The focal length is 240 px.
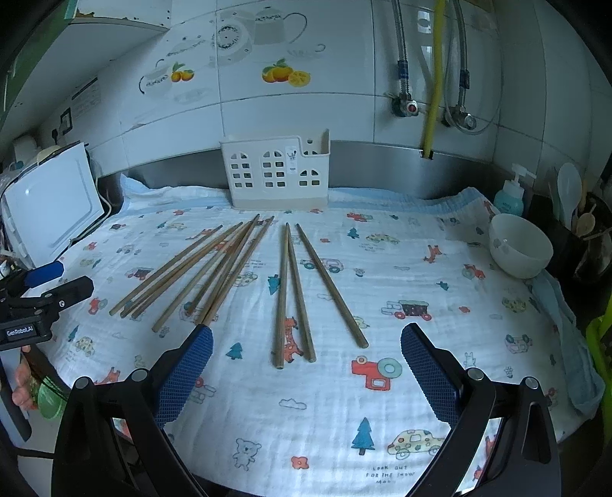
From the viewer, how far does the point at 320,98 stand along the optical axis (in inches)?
15.76

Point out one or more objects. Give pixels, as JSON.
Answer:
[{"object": "white bowl", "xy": [520, 245]}, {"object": "blue soap bottle", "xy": [511, 197]}]

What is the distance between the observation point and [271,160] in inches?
14.78

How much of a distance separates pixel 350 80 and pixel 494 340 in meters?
0.503

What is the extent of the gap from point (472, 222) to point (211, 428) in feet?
1.662

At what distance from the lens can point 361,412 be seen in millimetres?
158

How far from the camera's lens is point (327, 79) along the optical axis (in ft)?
1.223

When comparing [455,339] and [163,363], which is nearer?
[163,363]

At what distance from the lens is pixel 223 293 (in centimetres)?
26.7

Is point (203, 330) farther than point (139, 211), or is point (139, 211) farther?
point (139, 211)

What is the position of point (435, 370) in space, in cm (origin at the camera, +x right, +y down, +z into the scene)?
(4.8, 4.1, 7.1)

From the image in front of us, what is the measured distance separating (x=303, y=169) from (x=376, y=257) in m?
0.197

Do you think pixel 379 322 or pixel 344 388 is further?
pixel 379 322

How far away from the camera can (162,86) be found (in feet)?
1.214

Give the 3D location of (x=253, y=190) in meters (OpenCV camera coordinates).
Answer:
(-0.097, -0.129, 0.420)

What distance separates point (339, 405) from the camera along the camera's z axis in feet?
0.542

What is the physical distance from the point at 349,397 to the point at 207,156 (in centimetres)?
53.2

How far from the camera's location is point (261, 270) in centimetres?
30.0
